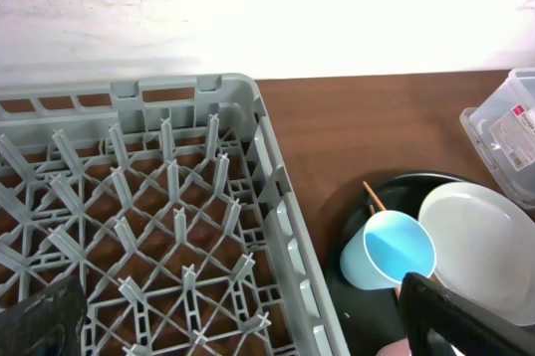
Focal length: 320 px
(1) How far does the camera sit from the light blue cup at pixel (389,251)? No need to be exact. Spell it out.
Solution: three hundred fifty millimetres
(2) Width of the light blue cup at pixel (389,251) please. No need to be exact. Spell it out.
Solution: ninety-seven millimetres
